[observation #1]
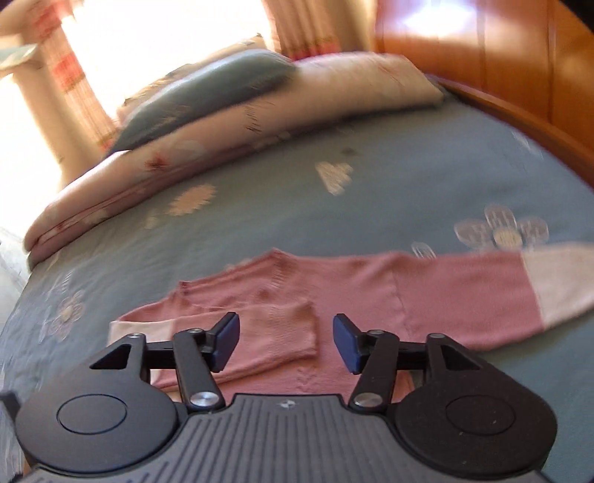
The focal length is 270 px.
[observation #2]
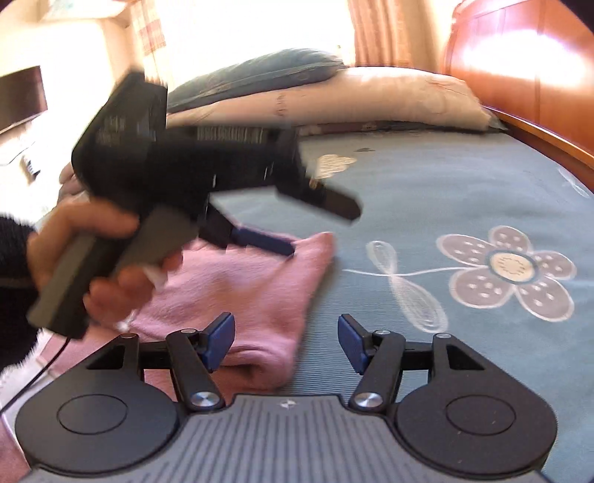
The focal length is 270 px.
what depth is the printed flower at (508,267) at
20.2cm, roughly.
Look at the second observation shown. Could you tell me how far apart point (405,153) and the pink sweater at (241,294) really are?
They're about 44.9cm apart.
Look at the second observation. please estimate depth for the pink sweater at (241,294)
That's 23.1cm.
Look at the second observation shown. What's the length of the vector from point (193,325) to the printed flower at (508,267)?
I get 29.1cm.
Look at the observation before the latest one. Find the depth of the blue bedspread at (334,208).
49.1cm.
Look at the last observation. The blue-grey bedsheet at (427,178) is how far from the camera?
Approximately 38.1cm.
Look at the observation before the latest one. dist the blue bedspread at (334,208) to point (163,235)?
The distance is about 39.1cm.
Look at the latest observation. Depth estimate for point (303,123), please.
The camera is 72.1cm from point (303,123).
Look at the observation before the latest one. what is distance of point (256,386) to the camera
28.4cm from the camera.
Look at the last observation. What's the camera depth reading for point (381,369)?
It's roughly 7.0cm from the lens.
